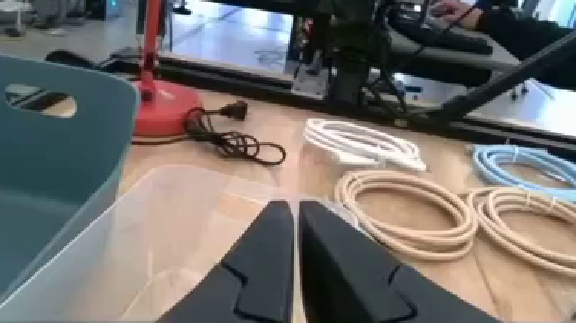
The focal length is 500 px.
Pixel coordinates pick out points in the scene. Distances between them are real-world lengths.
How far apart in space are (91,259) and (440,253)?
0.296 m

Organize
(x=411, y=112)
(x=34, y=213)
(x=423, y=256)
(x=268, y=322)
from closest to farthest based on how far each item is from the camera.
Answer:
(x=268, y=322)
(x=34, y=213)
(x=423, y=256)
(x=411, y=112)

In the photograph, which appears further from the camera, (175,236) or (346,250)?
(175,236)

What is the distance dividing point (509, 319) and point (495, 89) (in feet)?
1.404

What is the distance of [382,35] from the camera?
721 mm

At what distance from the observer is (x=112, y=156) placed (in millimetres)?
381

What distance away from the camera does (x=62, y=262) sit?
0.239 m

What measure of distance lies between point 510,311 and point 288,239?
1.180 feet

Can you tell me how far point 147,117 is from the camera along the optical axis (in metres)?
0.553

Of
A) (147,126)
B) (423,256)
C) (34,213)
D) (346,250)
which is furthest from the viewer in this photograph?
(147,126)

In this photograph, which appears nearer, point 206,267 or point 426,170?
point 206,267

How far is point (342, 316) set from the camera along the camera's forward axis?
0.248ft

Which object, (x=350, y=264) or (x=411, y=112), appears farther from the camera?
(x=411, y=112)

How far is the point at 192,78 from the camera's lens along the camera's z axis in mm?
762

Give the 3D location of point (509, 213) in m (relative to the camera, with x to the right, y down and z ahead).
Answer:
(0.227, 0.053, 0.536)

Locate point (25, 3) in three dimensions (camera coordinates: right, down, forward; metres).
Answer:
(-2.368, -1.418, 4.191)

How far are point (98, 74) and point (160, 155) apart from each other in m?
0.164

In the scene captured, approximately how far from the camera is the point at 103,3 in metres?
4.799

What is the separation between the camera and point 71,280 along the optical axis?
0.260 meters

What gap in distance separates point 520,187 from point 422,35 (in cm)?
57.7

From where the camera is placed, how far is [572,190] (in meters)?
0.601

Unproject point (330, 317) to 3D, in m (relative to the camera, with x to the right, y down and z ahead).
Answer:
(0.007, 0.025, 0.082)

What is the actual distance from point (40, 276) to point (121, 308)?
9.8 centimetres
